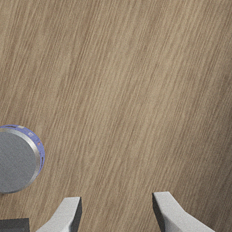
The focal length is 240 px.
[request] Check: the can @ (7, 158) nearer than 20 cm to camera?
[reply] No
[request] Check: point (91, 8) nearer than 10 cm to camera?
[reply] No
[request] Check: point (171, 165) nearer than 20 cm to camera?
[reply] No
